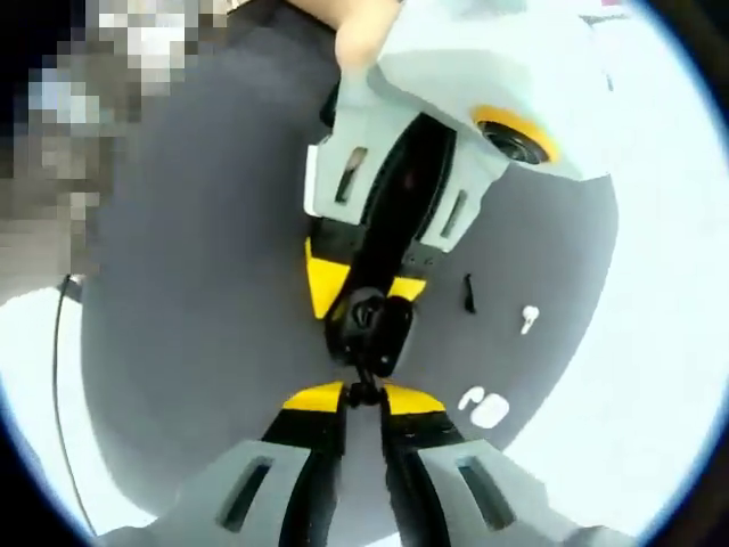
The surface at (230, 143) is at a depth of 11.3 cm.
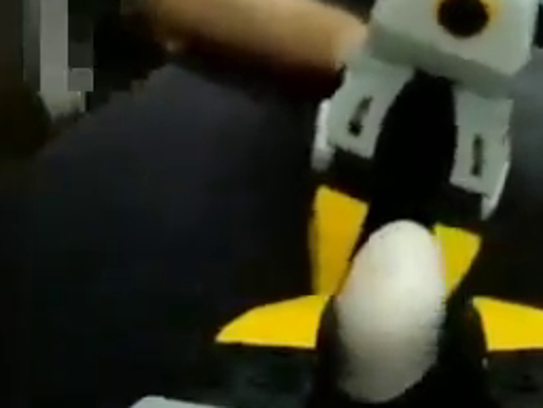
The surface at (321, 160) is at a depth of 19.0 cm.
